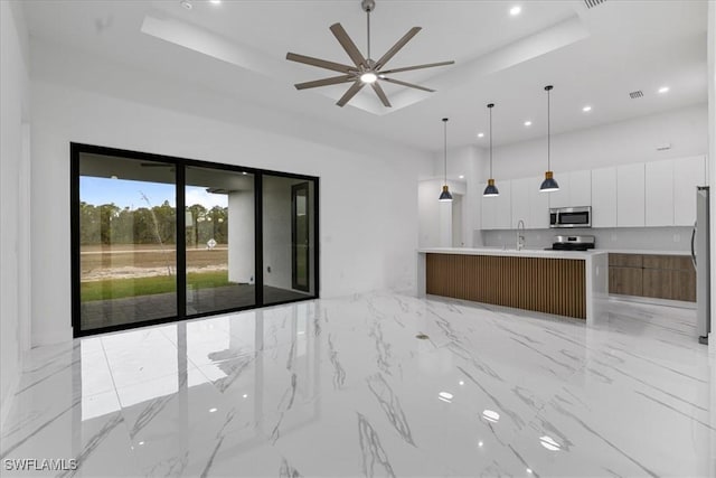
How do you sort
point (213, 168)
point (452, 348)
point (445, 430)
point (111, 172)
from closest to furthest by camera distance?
point (445, 430) < point (452, 348) < point (111, 172) < point (213, 168)

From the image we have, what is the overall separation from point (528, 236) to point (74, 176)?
7.75 meters

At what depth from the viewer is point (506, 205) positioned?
24.0 ft

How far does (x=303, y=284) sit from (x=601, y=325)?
4.44 metres

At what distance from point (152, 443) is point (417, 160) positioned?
714 centimetres

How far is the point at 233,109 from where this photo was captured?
197 inches

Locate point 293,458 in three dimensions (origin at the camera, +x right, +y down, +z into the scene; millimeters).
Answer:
(-331, 1129, 1755)

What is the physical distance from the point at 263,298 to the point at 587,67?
541 cm

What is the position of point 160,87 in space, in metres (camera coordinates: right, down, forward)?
(-2.52, -1.93, 4.35)

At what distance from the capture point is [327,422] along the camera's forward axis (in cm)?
208

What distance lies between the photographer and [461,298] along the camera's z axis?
5.94 m

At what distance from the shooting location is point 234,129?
505 cm

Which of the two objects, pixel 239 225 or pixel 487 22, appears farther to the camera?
pixel 239 225

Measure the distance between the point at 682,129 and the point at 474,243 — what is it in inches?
153

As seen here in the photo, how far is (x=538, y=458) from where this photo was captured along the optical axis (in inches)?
68.5

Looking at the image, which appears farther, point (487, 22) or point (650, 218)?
point (650, 218)

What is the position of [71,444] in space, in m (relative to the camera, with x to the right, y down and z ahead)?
(-1.58, 1.13, 1.88)

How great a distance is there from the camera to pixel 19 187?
9.64ft

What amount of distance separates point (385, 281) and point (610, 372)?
4654 millimetres

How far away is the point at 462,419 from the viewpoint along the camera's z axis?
2.11m

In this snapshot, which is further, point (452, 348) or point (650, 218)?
point (650, 218)

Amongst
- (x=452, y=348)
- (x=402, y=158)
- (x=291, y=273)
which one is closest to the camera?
(x=452, y=348)

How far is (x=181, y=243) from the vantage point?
4.64 metres
